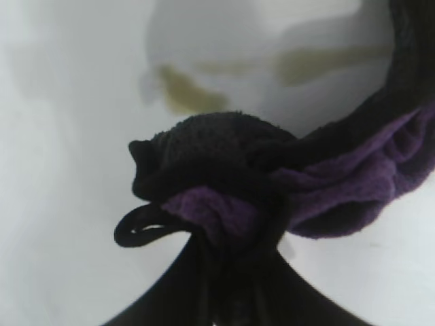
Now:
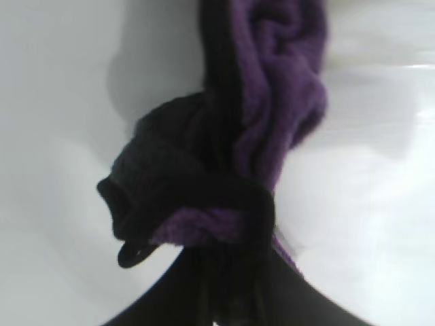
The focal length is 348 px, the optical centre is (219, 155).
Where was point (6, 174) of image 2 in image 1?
[106, 162]
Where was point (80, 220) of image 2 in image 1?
hidden
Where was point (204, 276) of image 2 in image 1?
on the gripper
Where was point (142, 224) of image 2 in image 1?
moved
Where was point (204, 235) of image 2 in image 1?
on the gripper
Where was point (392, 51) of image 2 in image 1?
out of view
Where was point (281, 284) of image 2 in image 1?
on the gripper
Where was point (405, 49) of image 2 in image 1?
out of view
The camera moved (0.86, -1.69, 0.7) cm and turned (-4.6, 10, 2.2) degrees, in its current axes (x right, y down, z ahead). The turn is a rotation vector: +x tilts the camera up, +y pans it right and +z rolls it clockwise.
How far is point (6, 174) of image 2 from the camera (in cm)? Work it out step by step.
In image 1: (106, 162)
Lens distortion: small
Without the rotation = (106, 162) rotated by (4.6, -10, -2.2) degrees = (34, 139)
Disparity in y = 139 - 174 = -35 px
Pixels from centre = 139 - 155 = -16 px
Depth = (focal length * move down - pixels from centre * move ahead) / disparity = (348 * (-1.69) - (-16) * 0.7) / (-35) = (-588.12 - (-11.2)) / (-35) = -576.92 / (-35) = 16.5 cm
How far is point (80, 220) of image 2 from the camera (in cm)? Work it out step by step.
In image 1: hidden, so can't triangulate
Depth ≈ 17.0 cm
